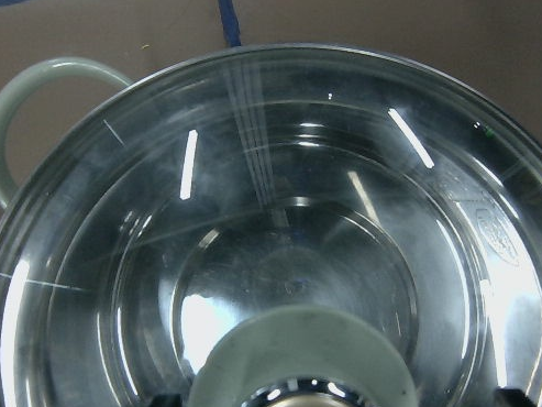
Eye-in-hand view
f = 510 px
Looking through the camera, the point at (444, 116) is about 18.6 centimetres away.
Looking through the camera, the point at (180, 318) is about 27.0 centimetres away.
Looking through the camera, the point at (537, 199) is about 18.4 centimetres away.
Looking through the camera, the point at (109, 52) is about 31.7 centimetres away.
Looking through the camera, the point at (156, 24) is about 31.5 centimetres away.
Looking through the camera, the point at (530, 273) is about 19.8 centimetres away.
